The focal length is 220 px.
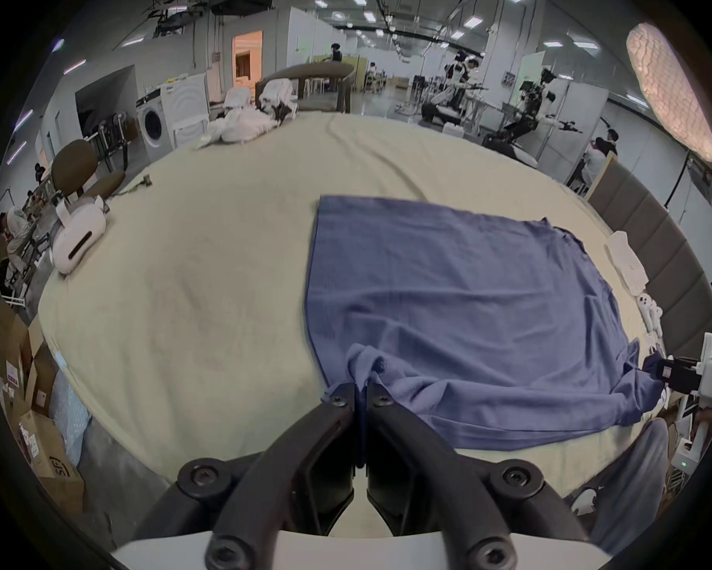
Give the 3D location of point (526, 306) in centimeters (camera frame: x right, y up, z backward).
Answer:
(21.7, -2.7, -22.6)

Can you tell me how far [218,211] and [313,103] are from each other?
4.127ft

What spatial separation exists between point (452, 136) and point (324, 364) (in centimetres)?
103.0

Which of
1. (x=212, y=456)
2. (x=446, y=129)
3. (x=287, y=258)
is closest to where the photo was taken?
(x=212, y=456)

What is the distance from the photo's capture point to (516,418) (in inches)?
5.65

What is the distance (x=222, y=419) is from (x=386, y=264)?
22.4cm

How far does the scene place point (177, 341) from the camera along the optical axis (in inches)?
6.60

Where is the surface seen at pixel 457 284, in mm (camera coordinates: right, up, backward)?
(118, 1, -239)

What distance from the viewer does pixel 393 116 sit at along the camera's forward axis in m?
3.099

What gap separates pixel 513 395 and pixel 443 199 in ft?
1.087

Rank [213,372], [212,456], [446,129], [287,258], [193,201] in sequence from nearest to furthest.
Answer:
[212,456], [213,372], [287,258], [193,201], [446,129]

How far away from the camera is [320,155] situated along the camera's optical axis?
430 mm

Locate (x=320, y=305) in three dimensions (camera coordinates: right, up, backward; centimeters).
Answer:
(-3.4, -2.0, -21.0)

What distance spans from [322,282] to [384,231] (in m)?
0.114

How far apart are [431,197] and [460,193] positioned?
0.090m

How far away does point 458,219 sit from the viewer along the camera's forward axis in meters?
0.327

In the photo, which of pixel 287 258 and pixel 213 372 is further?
pixel 287 258

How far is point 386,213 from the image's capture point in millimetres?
309

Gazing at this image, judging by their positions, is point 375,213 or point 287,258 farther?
point 375,213

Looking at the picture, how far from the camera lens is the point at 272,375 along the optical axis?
0.165m

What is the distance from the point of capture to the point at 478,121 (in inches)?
108.79

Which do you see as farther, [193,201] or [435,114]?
[435,114]

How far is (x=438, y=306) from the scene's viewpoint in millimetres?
216
